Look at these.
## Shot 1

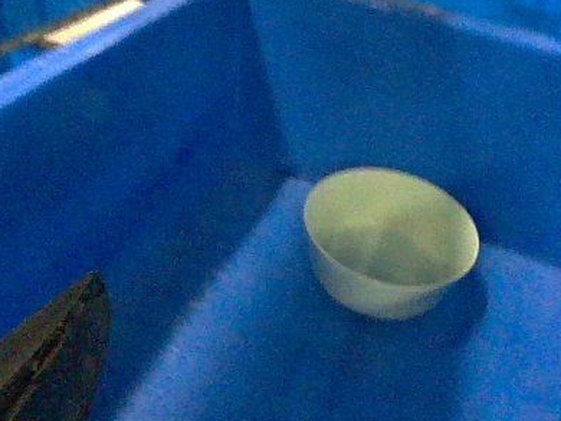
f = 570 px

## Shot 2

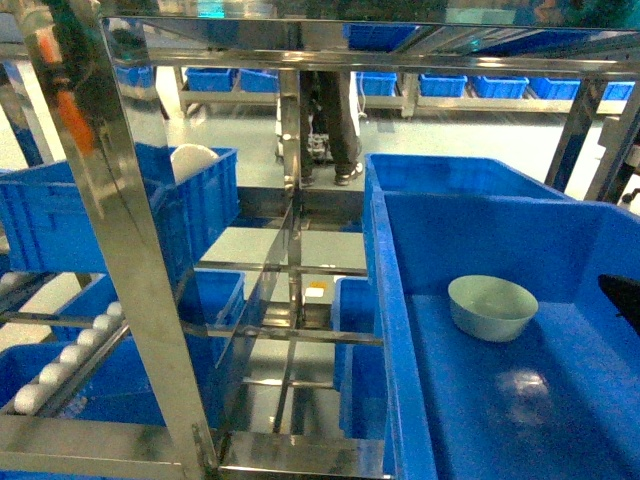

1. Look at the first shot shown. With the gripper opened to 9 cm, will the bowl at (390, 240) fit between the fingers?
No.
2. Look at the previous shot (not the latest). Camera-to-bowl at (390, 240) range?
44.5 cm.
